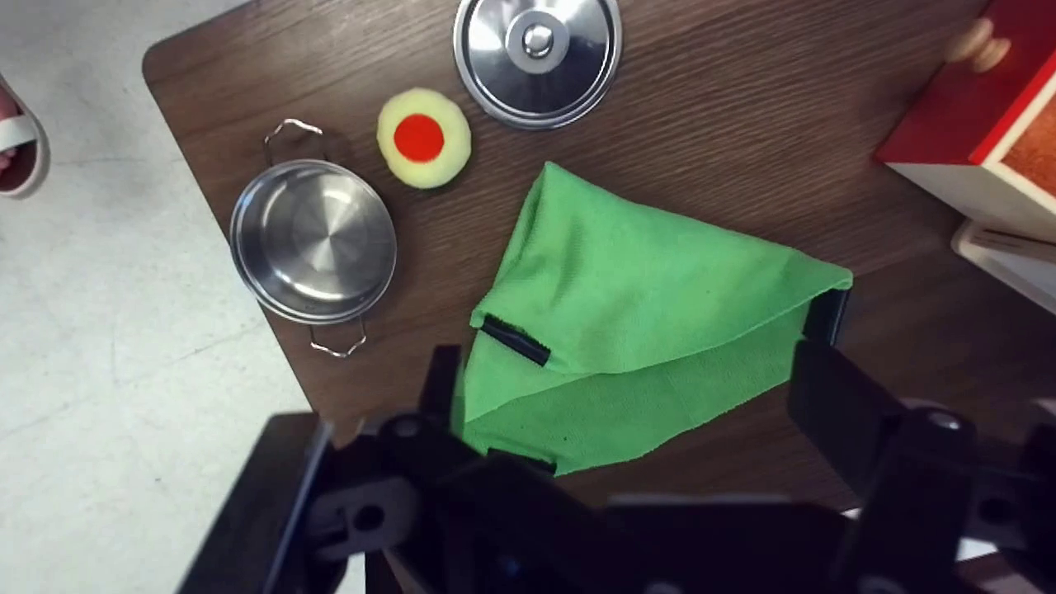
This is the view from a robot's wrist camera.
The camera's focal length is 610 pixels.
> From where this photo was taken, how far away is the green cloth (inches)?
14.1 inches
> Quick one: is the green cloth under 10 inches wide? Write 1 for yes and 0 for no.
1
